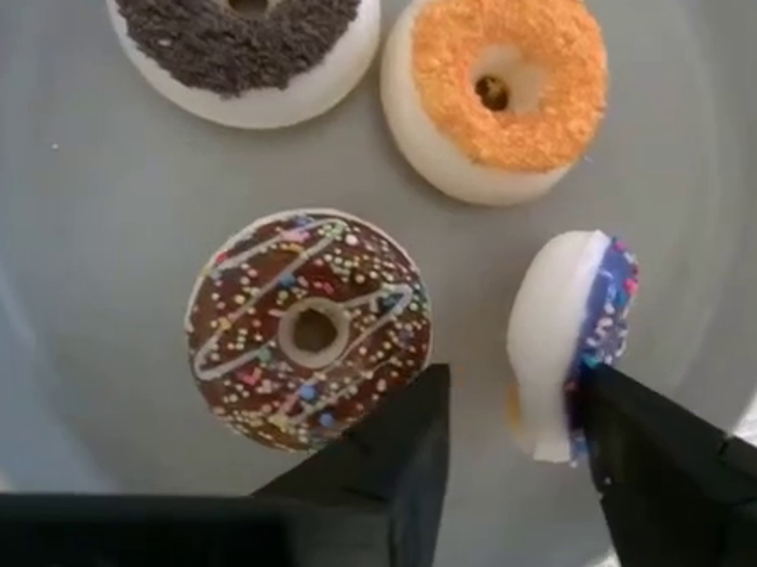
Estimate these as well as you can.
What's the camera's distance to the brown sprinkled donut at 277,355? Roughly is fine.
=> ~10 cm
The brown sprinkled donut at 277,355: left or right of the hand?
=> left
